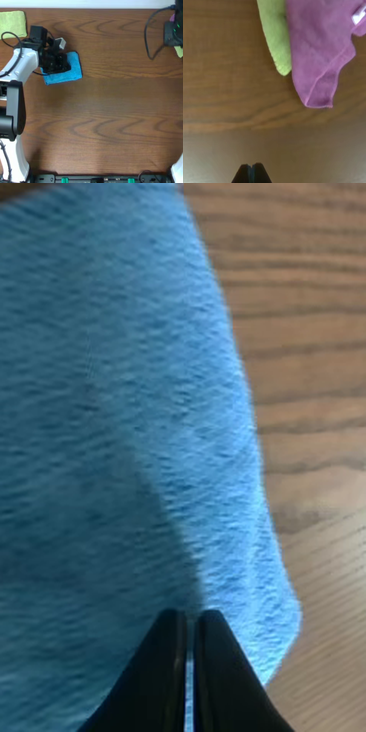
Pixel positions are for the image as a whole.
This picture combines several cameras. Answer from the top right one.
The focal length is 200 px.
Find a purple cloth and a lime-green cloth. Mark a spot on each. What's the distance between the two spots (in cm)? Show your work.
Purple cloth: pixel (325, 45), depth ≈ 30.9 cm
Lime-green cloth: pixel (275, 34), depth ≈ 31.0 cm
Gap across the image ≈ 7.9 cm
Depth gap = 31.0 − 30.9 = 0.1 cm
Total distance = √(gap across the image² + depth gap²) = √(7.9² + 0.1²) = 7.9 cm
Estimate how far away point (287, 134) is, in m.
0.362
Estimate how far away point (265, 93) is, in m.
0.352
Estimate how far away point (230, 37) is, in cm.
33.8
